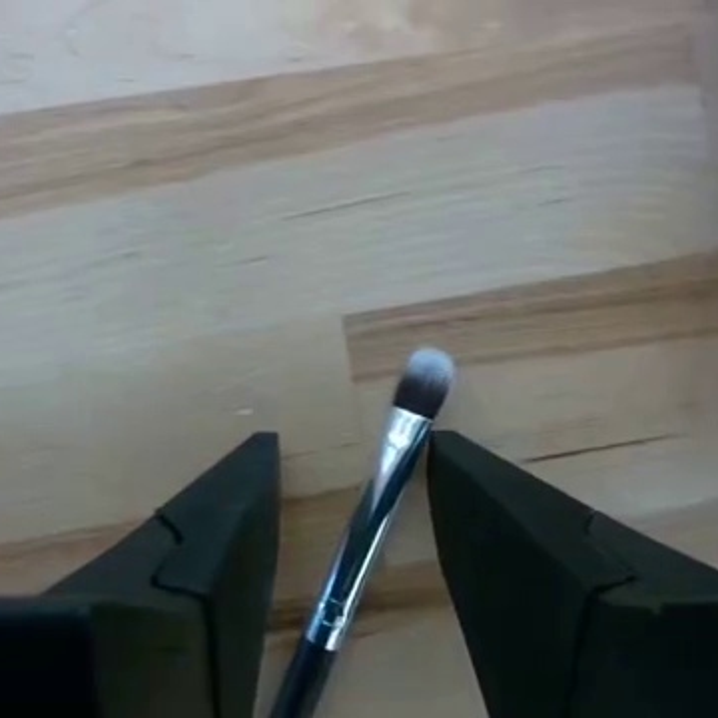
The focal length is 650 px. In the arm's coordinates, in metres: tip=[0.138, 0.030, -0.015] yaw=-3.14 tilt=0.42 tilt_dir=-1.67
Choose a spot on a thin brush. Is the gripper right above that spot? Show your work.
Thin brush: at (373, 497)
Where the gripper would land: (364, 462)
Offset right in the picture ≈ 0.002 m
Offset up in the picture ≈ -0.006 m
Picture right, in the arm's axes = (cos(yaw), sin(yaw)) = (cos(-3.14), sin(-3.14)) = (-1.000, -0.002)
Picture up, in the arm's axes = (-sin(yaw), cos(yaw)) = (0.002, -1.000)
Move = offset right × picture right + offset up × picture up = 0.002 × (-1.000, -0.002) + (-0.006) × (0.002, -1.000) = (-0.002, 0.006) m
Goal = tip + move = (0.138, 0.030) + (-0.002, 0.006) = (0.136, 0.036) m
Length of the move = √((-0.002)² + 0.006²) = 0.006 m
Lined up (within 0.02 m)? 0.006 < 0.02, so yes
